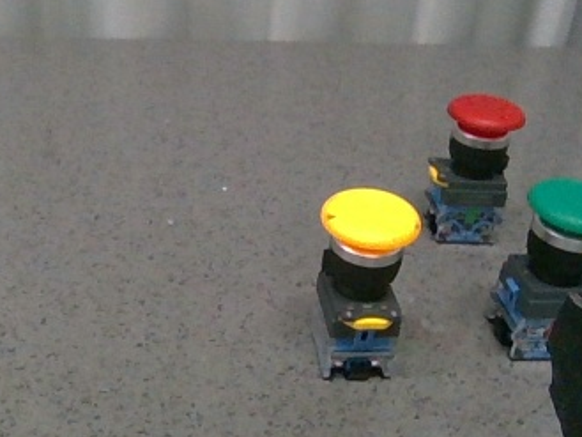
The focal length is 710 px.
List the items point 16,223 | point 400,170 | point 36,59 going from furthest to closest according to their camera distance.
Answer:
point 36,59 > point 400,170 > point 16,223

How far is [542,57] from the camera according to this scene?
2.305 feet

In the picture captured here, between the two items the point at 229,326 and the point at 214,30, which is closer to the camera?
the point at 229,326

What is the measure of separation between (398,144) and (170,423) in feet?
0.964

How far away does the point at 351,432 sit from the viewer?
0.285m

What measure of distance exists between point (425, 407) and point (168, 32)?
48.7 centimetres

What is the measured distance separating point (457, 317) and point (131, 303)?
15.5cm

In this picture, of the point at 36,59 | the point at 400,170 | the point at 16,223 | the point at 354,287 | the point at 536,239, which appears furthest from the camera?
the point at 36,59

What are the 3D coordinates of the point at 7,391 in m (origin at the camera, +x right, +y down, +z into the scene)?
(-0.116, 0.072, 0.281)

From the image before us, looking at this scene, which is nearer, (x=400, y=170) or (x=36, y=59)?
(x=400, y=170)

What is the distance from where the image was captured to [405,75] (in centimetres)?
63.8

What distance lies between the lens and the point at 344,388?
30.5cm

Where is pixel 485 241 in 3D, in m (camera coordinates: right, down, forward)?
(0.105, 0.012, 0.410)

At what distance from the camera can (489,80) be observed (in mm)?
640

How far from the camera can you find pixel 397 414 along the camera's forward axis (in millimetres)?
296

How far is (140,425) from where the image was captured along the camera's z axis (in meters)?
0.275

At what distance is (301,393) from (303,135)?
0.814ft

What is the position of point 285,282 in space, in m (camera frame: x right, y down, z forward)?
(-0.003, 0.032, 0.364)

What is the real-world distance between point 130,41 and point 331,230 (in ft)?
1.521

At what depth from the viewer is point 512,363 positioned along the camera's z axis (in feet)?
1.083

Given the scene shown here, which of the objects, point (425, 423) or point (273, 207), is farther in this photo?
point (273, 207)

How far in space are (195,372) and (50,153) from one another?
0.746 ft

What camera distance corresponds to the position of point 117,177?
43.9 cm
